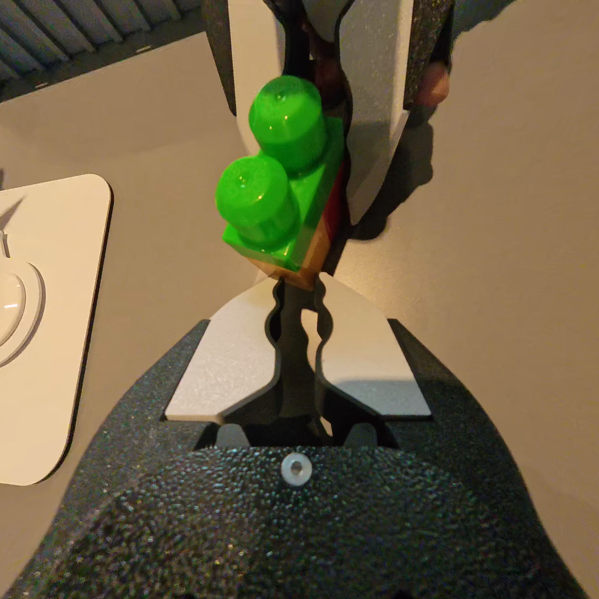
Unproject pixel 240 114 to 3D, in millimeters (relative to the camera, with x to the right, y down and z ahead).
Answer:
(-29, -91, 124)

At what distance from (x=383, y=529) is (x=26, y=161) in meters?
0.372

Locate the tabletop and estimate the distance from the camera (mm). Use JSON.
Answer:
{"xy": [486, 291], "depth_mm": 129}

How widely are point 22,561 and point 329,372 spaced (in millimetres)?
236

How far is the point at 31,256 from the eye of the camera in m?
0.202

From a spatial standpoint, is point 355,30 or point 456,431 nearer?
point 456,431

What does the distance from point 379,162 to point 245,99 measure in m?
0.071

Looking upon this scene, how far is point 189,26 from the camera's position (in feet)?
0.744

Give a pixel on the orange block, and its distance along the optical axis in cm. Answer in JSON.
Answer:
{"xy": [308, 262], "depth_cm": 11.9}

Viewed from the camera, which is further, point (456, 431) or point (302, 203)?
point (302, 203)

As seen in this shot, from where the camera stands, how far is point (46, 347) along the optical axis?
0.179 metres

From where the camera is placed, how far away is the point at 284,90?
8.5 cm

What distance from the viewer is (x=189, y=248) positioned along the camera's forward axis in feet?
0.575

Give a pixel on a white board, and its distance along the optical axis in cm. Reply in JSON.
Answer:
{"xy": [48, 324], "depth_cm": 18.3}

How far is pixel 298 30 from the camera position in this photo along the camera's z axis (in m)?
0.110

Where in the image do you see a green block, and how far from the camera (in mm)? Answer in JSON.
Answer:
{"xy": [285, 181], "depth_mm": 84}

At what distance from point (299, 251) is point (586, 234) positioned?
0.144 meters

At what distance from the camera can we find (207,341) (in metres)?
0.084

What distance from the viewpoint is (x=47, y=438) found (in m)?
0.163

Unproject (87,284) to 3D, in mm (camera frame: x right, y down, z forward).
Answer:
(-155, -11, 184)

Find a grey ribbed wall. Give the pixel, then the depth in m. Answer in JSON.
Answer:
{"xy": [81, 32], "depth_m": 0.233}

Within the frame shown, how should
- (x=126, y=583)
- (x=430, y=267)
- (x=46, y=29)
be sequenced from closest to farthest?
(x=126, y=583), (x=430, y=267), (x=46, y=29)
